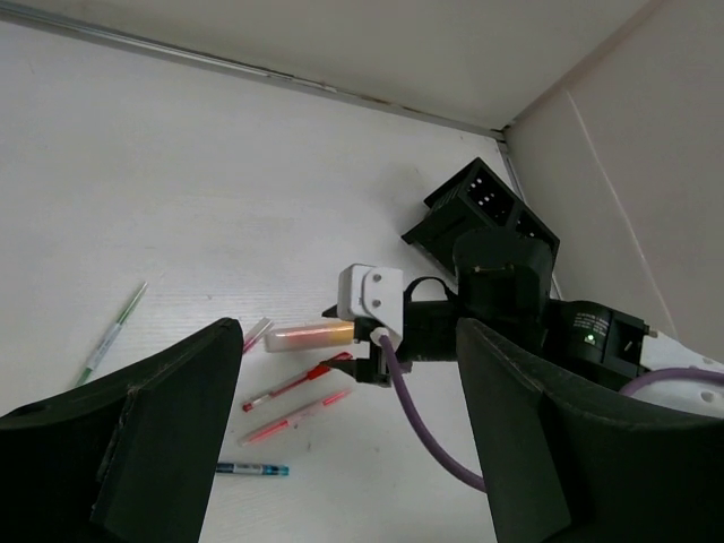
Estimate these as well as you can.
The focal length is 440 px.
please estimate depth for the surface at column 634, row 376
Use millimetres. 321
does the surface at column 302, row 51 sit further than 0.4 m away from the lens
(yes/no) Yes.
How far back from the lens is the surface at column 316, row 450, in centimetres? 49
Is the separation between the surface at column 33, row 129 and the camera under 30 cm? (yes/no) No.
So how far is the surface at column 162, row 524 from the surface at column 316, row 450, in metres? 0.43
